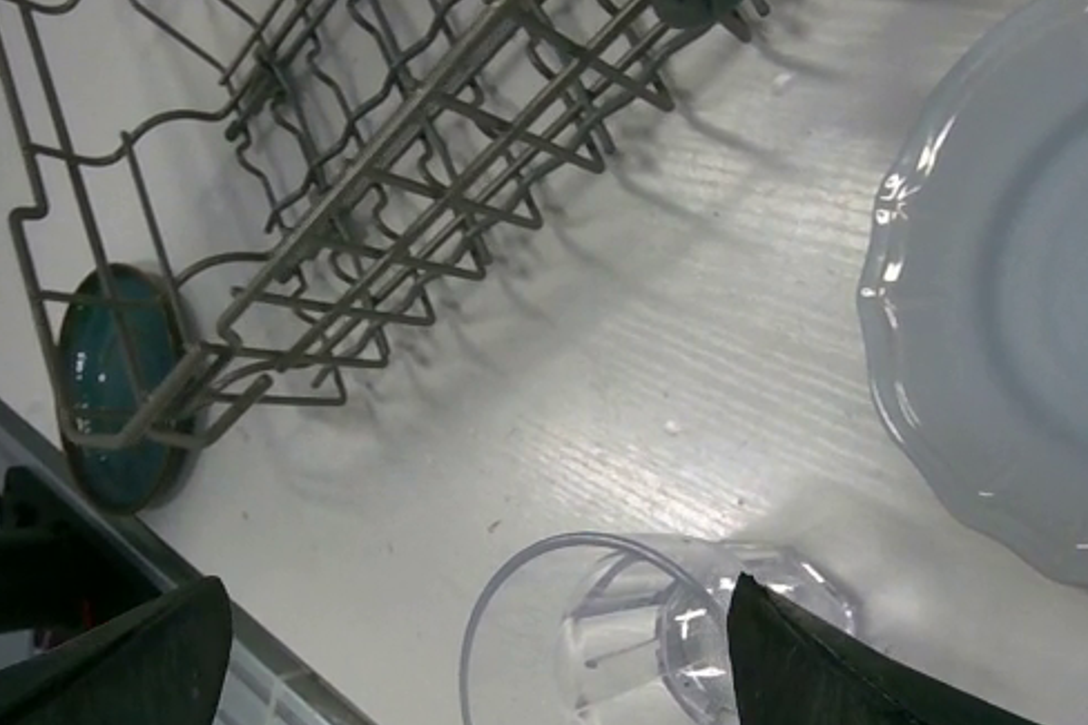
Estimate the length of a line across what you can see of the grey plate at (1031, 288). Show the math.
Physical size ≈ 13.2 cm
Edge pixels: (1030, 7), (1030, 561)
Apparent size = 561 - 7 = 554 px
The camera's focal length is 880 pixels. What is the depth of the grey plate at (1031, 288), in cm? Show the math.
Distance from the camera = focal length × physical size / apparent size = 880 × 13.2 / 554 = 21.0 cm
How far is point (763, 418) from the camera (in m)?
0.266
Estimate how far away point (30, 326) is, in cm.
58.4
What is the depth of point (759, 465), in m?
0.268
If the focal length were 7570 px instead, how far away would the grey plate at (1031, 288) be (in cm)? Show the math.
Distance from the camera = focal length × physical size / apparent size = 7570 × 13.2 / 554 = 180.4 cm
